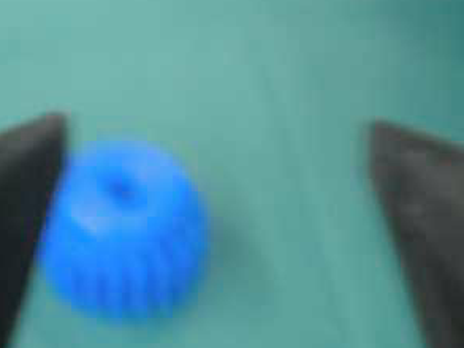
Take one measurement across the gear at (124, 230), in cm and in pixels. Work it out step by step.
True size ≈ 6.9 cm
Edges: (118, 316), (131, 141)
Apparent size = sqrt((131 - 118)^2 + (316 - 141)^2) = 175 px
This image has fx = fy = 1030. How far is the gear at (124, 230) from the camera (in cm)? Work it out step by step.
Depth = focal length * true size / apparent size = 1030 * 6.9 / 175 = 40.6 cm
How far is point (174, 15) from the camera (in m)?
0.561
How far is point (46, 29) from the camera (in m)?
0.546
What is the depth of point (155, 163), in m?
0.404
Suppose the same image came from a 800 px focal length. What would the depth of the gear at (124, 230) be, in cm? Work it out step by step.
Depth = focal length * true size / apparent size = 800 * 6.9 / 175 = 31.5 cm
